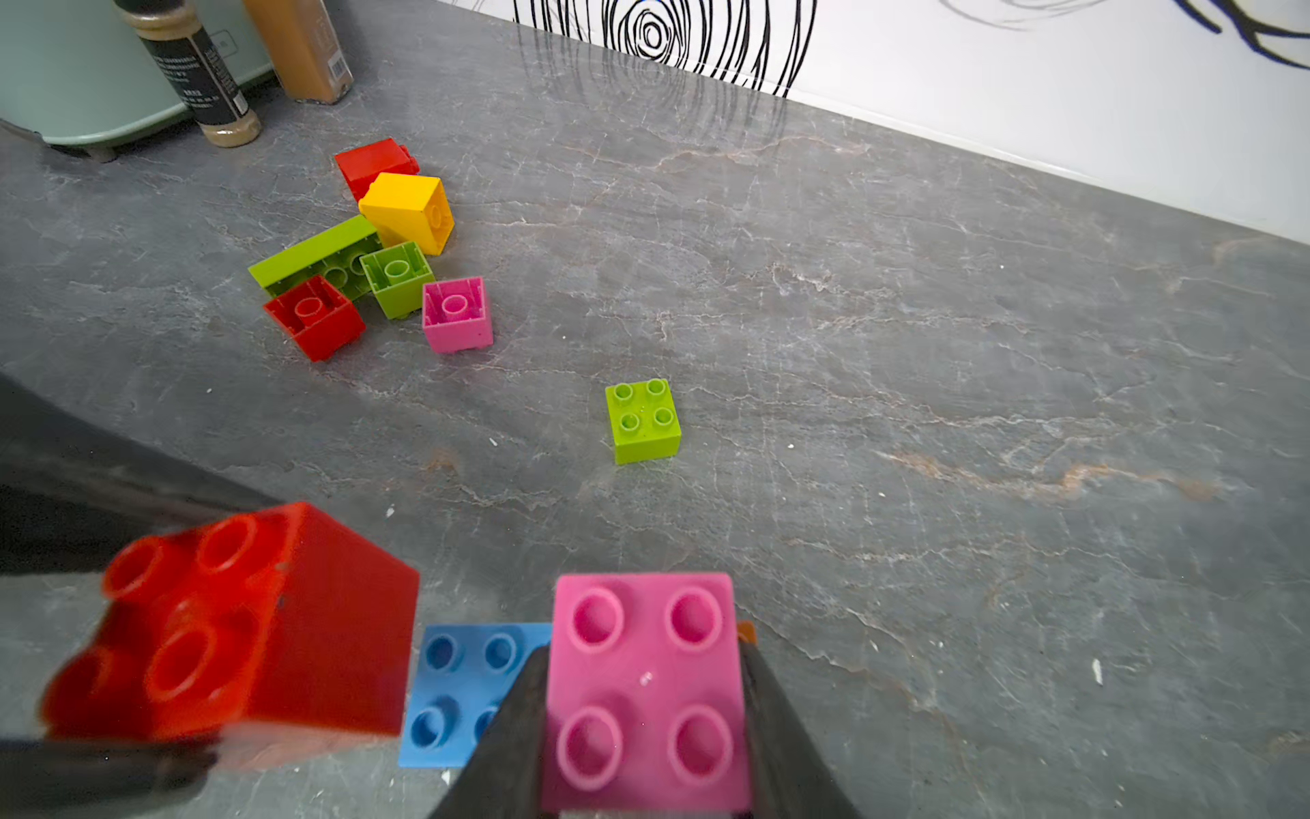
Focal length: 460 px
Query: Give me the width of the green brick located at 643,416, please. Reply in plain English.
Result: The span of the green brick located at 643,416 from edge to edge is 3.1 centimetres.
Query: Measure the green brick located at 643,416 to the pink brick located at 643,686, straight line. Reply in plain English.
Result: The 3D distance between the green brick located at 643,416 and the pink brick located at 643,686 comes to 14.9 centimetres.
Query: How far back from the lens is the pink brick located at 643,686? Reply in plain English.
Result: The distance from the camera to the pink brick located at 643,686 is 7.3 centimetres.
